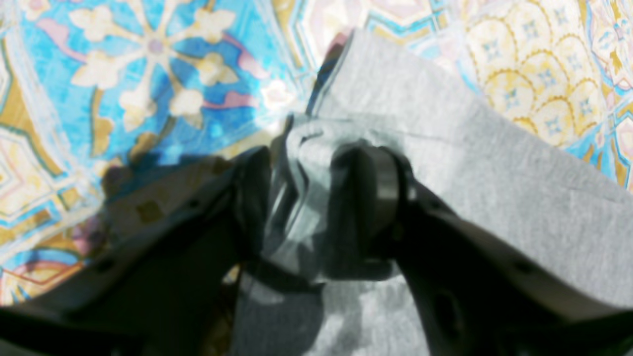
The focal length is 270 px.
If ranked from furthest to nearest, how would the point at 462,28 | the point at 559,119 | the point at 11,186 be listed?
the point at 559,119, the point at 462,28, the point at 11,186

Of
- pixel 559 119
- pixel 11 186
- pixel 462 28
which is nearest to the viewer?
pixel 11 186

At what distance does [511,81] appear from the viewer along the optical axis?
142 millimetres

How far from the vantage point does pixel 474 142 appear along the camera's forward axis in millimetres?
138

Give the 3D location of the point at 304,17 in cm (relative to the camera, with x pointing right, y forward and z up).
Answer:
(-0.7, 10.9, 6.7)

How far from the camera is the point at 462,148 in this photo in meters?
0.137

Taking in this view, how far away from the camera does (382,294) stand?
0.446ft

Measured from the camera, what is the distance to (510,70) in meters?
0.141

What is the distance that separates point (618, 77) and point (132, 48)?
0.264 metres

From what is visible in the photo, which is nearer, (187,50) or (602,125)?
(187,50)

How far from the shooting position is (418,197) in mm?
85

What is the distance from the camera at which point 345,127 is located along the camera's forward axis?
0.119 m

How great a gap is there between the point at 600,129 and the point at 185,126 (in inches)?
9.30

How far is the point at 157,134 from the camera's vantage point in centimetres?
10.1

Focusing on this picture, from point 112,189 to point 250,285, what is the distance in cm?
6.6

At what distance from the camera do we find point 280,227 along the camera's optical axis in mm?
112

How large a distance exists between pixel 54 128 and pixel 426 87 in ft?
0.485

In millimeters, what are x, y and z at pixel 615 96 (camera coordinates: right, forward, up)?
(186, 166, 53)

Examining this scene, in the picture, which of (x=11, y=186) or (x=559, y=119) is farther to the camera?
(x=559, y=119)

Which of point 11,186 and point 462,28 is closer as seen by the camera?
point 11,186

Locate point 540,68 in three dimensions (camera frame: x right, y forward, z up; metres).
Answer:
(0.121, 0.146, 0.062)

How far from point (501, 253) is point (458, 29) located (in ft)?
0.381

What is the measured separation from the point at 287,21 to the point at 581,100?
178 mm
